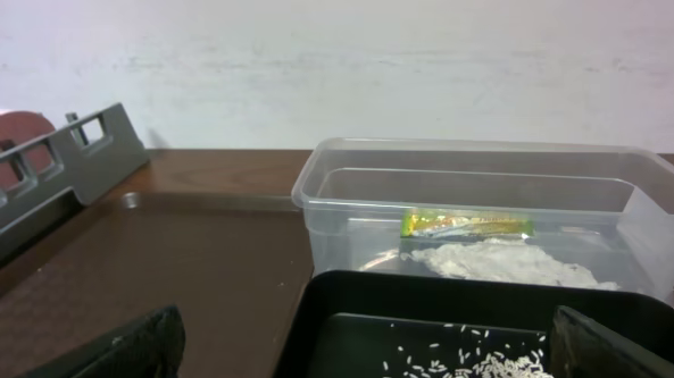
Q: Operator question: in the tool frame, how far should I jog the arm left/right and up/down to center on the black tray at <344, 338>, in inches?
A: It's 0.5 in left and 5.8 in down.
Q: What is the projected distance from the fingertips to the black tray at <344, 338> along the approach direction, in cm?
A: 14.7 cm forward.
